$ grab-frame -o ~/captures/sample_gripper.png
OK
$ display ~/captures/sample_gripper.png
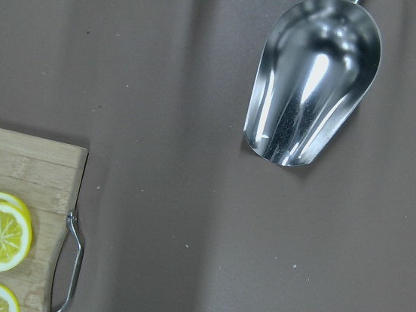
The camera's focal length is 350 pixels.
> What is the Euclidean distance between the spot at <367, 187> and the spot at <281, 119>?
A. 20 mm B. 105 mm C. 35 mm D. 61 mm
B
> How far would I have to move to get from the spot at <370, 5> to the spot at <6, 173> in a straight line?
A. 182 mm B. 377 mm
B
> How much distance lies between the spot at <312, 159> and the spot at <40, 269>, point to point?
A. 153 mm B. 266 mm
B
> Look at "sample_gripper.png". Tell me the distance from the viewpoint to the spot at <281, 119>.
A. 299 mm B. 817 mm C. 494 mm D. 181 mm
A
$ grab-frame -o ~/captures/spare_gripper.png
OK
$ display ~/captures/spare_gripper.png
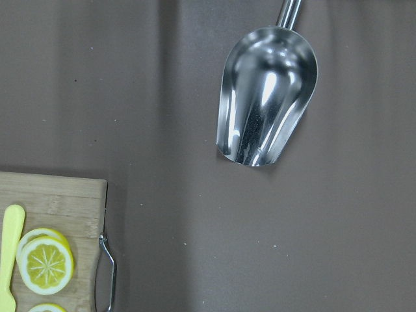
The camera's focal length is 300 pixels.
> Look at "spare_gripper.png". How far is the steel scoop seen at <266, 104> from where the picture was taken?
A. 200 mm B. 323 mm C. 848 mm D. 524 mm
B
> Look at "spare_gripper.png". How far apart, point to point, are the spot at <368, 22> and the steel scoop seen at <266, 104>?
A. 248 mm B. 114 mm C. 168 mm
C
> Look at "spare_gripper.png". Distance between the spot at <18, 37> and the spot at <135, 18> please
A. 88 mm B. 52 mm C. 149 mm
C
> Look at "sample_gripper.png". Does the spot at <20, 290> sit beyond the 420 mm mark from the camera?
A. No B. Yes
A
